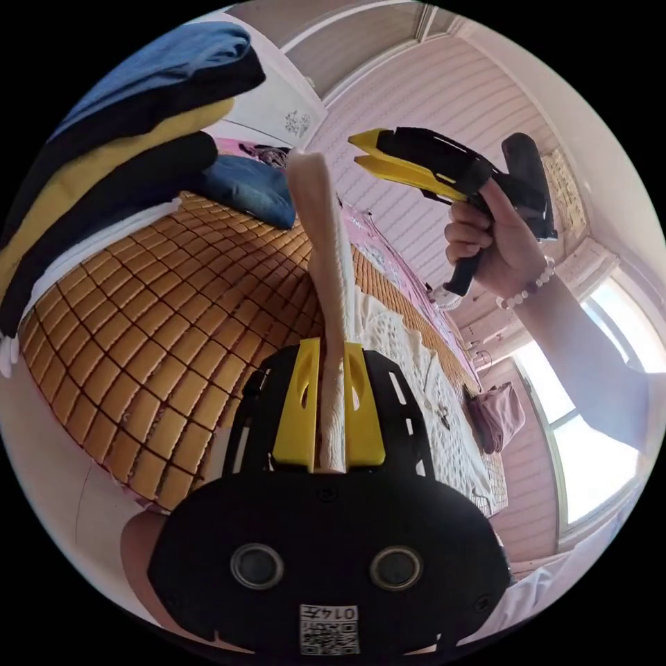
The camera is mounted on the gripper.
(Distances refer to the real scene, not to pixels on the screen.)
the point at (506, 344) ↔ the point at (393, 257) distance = 1.416 meters
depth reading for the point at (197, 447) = 0.117 meters
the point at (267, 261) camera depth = 0.293 meters
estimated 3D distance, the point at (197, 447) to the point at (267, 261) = 0.275 meters
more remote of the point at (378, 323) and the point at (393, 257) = The point at (393, 257)
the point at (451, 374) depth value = 0.736 meters
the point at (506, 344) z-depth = 1.449 meters
